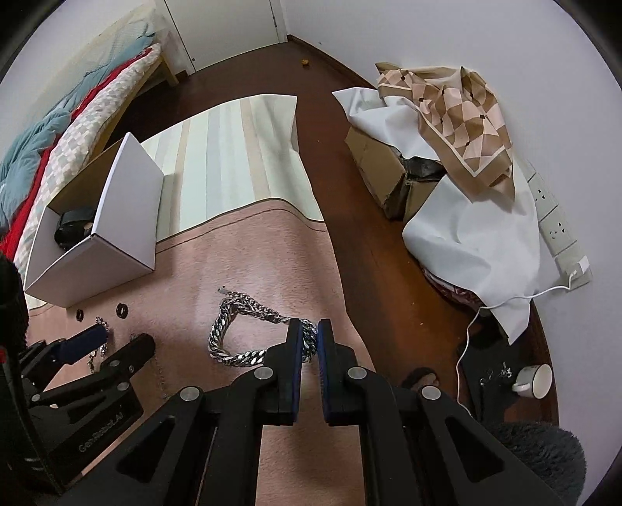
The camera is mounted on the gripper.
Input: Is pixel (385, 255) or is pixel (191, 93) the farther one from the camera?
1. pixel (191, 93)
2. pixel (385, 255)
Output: 1
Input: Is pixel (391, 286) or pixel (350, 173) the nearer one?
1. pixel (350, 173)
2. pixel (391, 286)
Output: 2
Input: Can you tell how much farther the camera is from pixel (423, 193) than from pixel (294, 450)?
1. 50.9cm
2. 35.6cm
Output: 2
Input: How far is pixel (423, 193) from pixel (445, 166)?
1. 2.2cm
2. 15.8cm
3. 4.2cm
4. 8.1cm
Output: 4
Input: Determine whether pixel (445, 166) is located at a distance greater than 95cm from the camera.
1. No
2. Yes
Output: 1
